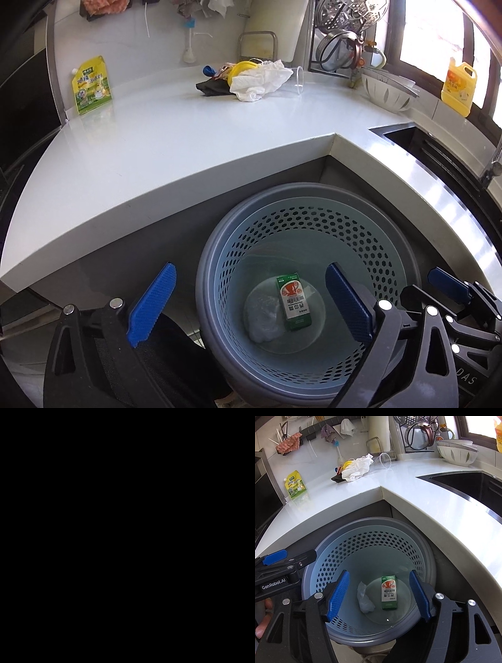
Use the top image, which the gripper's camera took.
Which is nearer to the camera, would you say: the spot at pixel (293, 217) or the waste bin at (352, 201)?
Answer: The waste bin at (352, 201)
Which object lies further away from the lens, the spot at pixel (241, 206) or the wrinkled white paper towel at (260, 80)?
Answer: The wrinkled white paper towel at (260, 80)
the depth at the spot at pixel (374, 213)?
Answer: 23.1 centimetres
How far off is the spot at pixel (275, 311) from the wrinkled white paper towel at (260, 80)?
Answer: 44.4 centimetres
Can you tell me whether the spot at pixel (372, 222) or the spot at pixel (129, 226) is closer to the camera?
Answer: The spot at pixel (129, 226)
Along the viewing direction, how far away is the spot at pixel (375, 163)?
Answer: 20.2 centimetres
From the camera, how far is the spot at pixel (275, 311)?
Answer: 35.2 centimetres
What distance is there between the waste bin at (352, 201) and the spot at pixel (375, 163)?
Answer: 6.7 centimetres
